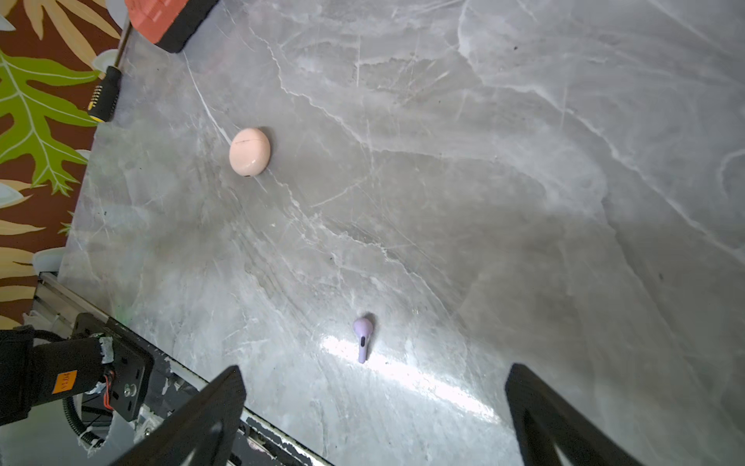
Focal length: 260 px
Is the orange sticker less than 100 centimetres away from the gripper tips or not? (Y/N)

Y

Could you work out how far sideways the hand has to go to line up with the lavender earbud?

0.7 centimetres to the left

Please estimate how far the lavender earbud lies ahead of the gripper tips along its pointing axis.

9.1 centimetres

